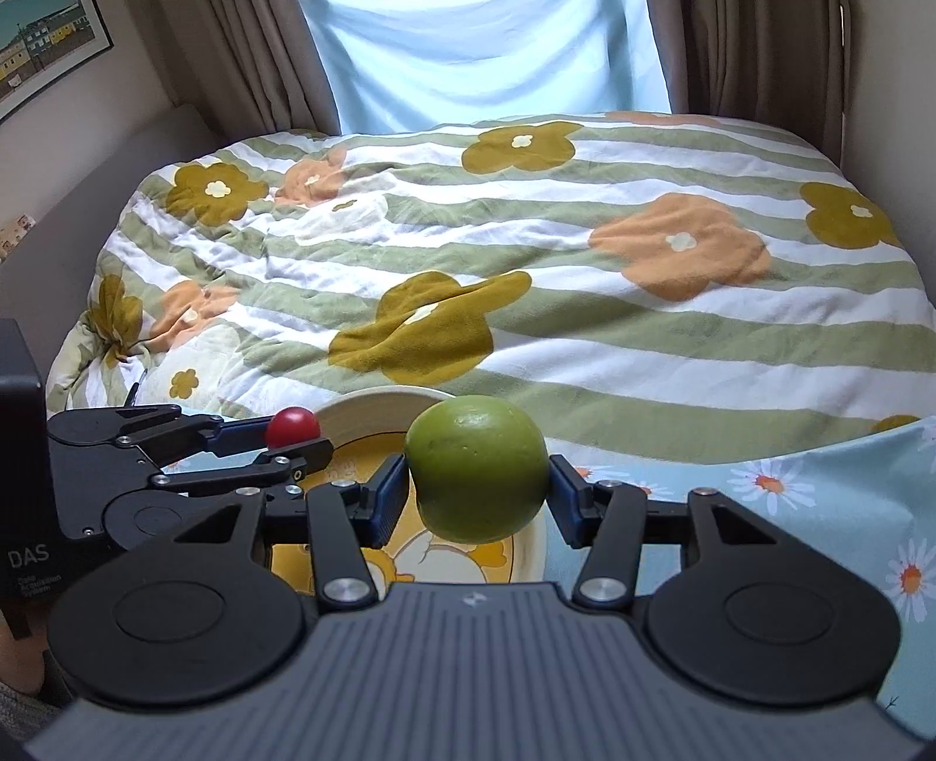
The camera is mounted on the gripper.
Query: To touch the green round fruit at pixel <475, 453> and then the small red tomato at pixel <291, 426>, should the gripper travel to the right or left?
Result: left
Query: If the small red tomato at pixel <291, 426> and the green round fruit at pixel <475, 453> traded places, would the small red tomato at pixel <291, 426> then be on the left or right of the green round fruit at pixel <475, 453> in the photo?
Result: right
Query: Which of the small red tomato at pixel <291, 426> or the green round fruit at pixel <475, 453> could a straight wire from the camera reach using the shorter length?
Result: the green round fruit
